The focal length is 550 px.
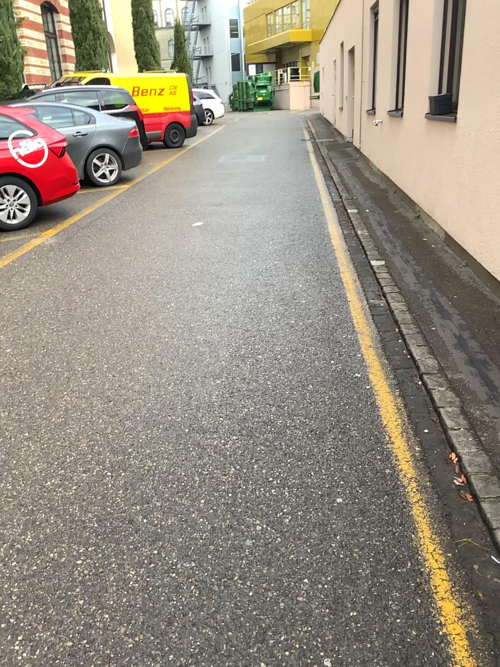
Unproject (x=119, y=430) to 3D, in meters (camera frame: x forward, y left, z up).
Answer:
(2.67, 0.62, -0.50)

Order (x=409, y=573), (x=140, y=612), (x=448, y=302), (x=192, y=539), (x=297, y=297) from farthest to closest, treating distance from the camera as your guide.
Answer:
(x=297, y=297)
(x=448, y=302)
(x=192, y=539)
(x=409, y=573)
(x=140, y=612)

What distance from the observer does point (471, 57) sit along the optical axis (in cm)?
425

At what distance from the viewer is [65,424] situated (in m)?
2.72

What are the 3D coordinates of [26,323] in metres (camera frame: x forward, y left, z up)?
(3.91, 1.58, 0.02)

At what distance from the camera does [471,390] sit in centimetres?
280

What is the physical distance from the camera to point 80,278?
4.73 metres

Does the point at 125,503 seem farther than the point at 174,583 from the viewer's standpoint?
Yes

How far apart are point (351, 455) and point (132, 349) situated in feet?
5.33

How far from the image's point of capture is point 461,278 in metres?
4.34

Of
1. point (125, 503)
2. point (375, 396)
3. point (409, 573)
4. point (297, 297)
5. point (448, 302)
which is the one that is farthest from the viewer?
point (297, 297)

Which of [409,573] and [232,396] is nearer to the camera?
[409,573]

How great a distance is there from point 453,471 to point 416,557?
53cm

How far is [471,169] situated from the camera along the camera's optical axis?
4.43m

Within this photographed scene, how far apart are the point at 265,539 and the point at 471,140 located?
369 cm

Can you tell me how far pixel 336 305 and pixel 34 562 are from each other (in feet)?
9.19

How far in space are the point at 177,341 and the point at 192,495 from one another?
58.1 inches

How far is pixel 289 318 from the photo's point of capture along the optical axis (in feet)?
12.8

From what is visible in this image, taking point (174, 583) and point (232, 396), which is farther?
point (232, 396)

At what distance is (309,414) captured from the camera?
2.77 m

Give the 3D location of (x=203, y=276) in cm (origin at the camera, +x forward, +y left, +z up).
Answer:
(465, 38, 42)

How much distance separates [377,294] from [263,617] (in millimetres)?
2992

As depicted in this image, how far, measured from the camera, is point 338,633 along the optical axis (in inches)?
65.6
